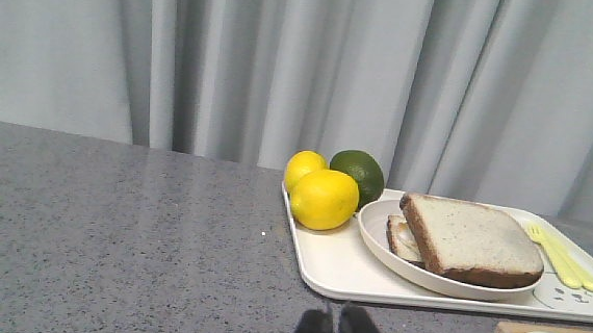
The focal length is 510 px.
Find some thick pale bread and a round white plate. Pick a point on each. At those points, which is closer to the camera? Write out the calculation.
Thick pale bread: pixel (470, 242), depth ≈ 49.7 cm
Round white plate: pixel (372, 216), depth ≈ 59.1 cm
Compare the depths: 49.7 < 59.1
Closer to the camera: thick pale bread
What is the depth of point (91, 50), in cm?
60.0
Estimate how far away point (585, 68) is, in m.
0.726
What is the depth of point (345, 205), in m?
0.536
